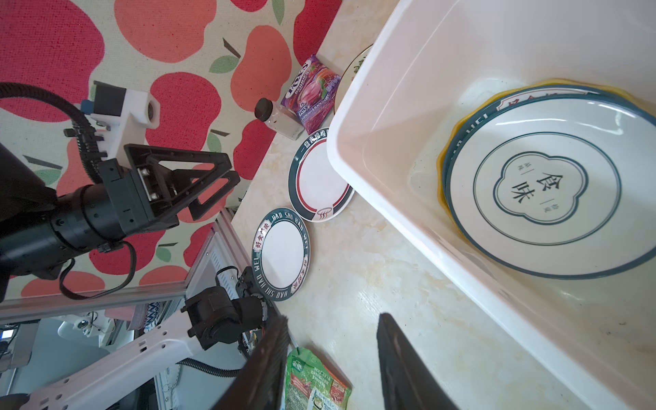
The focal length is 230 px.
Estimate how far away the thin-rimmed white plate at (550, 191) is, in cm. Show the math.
Real size ≈ 17.4 cm
Opposite edges: (550, 96), (550, 277)
Apparent size = 277 - 96 = 181 px
Distance from the camera = focal length × real size / apparent size = 230 × 17.4 / 181 = 22.1 cm
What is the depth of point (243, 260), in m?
0.581
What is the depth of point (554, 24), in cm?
21.2
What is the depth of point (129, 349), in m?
0.331
